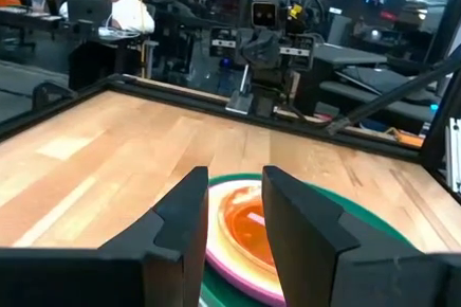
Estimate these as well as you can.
Straight-line range from the fingertips to the dark green plate at pixel (216, 286): 20.5 cm.
